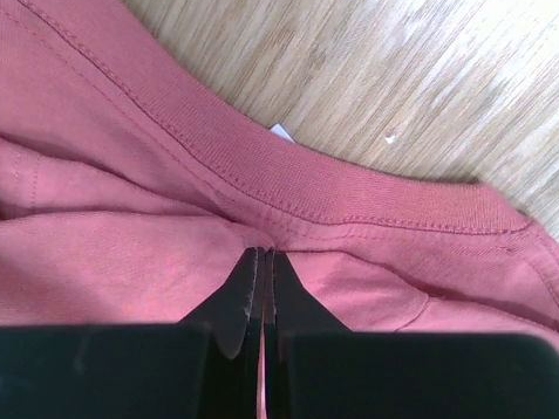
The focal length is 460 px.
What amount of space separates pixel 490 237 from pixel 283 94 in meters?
0.086

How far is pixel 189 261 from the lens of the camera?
0.163 metres

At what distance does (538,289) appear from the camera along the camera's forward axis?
168 millimetres

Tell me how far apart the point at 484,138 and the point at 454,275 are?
1.99 inches

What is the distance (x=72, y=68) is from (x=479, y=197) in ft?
0.460

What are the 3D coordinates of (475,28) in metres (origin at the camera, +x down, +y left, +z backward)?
(-0.053, -0.057, -0.134)

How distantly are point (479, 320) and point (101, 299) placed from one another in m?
0.140

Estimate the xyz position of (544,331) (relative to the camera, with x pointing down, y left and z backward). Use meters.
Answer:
(0.045, -0.097, -0.168)

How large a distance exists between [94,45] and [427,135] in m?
0.109

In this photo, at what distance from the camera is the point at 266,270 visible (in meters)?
0.125

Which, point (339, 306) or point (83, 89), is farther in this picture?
point (339, 306)

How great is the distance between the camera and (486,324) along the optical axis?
0.168 m

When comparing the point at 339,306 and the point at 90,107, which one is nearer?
the point at 90,107

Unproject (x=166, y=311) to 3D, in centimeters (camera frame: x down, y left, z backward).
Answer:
(3.9, 4.3, -17.5)

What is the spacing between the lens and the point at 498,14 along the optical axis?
132 mm

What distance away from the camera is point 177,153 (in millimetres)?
150

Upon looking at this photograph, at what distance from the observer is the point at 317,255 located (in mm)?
164

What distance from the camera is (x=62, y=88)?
0.479ft

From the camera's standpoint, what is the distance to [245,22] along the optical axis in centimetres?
13.8

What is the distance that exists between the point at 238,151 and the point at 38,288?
0.089 metres
